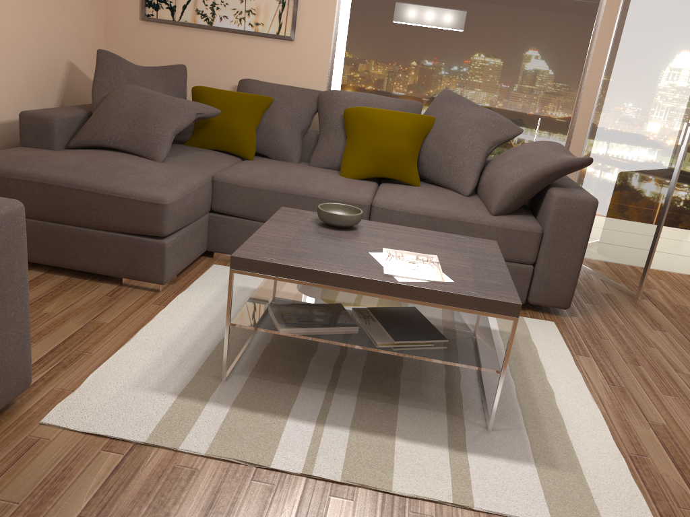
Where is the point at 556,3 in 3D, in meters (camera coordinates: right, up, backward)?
(1.58, 1.91, -4.46)

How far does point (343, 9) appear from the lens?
4.67 m

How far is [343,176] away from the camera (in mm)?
4021

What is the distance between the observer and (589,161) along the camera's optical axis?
136 inches

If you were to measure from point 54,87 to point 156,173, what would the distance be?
1.66m

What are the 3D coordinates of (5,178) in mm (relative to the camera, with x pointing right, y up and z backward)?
(-1783, 422, -3135)

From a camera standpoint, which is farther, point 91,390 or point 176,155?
point 176,155

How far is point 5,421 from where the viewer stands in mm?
2057

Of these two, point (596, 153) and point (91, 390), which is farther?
point (596, 153)

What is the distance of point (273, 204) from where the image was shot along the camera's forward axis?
365cm

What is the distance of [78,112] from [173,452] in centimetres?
282

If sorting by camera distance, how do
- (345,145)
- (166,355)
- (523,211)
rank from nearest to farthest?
(166,355) → (523,211) → (345,145)

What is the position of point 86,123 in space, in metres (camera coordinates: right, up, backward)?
(-1.65, 0.86, -3.81)

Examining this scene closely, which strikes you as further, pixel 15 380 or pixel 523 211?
pixel 523 211

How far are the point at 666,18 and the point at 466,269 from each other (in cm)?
278

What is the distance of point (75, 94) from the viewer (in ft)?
15.3

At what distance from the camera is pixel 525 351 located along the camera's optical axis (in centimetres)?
311

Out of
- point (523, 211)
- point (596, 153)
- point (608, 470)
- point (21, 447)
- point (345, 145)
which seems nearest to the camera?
point (21, 447)

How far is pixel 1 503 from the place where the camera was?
1.71 m

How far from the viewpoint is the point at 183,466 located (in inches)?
77.2

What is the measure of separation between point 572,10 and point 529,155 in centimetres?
159

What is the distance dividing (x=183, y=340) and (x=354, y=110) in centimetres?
211

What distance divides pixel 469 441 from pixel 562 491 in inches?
14.4
